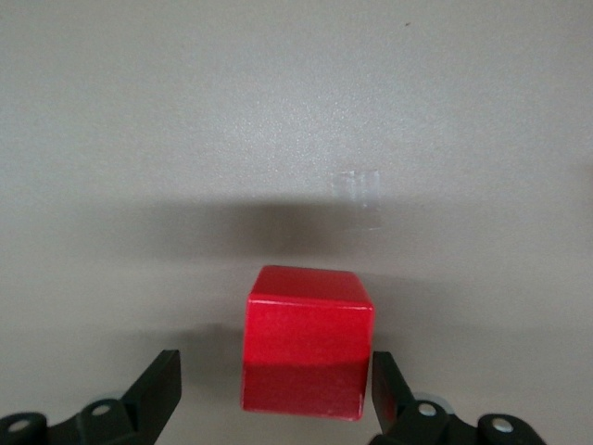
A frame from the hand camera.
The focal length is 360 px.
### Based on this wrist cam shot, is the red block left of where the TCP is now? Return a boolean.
false

